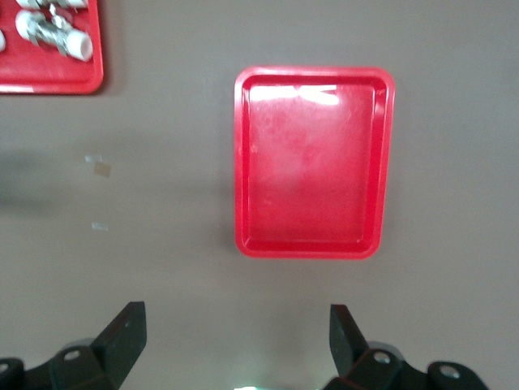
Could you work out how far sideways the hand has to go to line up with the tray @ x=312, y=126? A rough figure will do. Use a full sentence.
To line the gripper up with the tray @ x=312, y=126, it needs to move 10 centimetres right.
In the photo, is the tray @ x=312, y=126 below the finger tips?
No.
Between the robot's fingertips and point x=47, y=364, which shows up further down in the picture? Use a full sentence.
In the picture, point x=47, y=364 appears further down.
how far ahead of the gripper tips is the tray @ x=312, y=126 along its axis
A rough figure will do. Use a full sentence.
Moving straight along its axis, the tool tip reaches the level of the tray @ x=312, y=126 after 40 centimetres.
